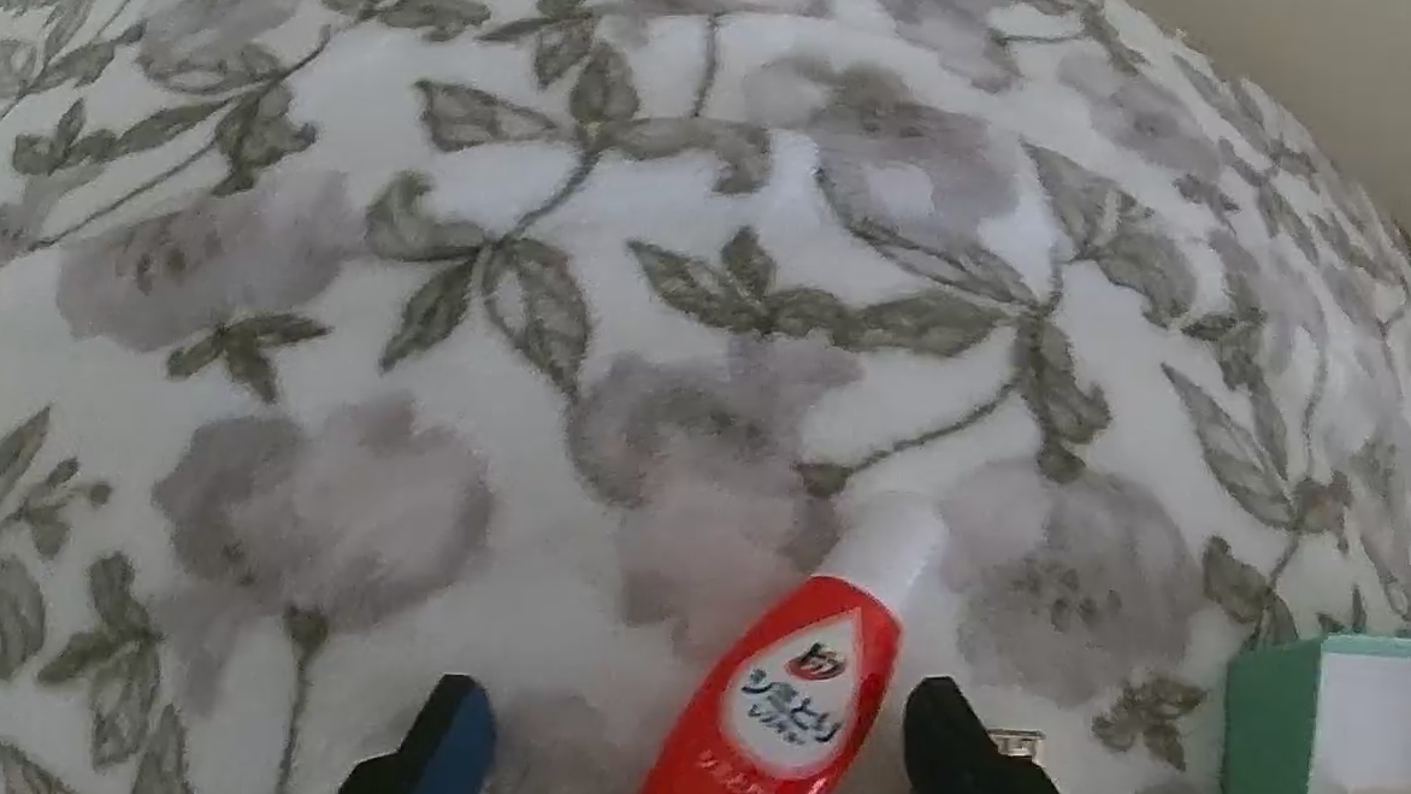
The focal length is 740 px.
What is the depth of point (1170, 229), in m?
0.167
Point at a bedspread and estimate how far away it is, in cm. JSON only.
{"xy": [310, 254], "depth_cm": 13.5}
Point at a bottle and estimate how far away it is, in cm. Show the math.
Position in the image: (765, 737)
Edge pixels: (743, 637), (869, 727)
Apparent size = √((869 − 743)² + (727 − 637)²) = 155 px
True size ≈ 2.5 cm
Distance from the camera = focal length × true size / apparent size = 740 × 2.5 / 155 = 11.9 cm
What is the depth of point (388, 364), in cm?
13.5
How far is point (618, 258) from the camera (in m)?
0.150
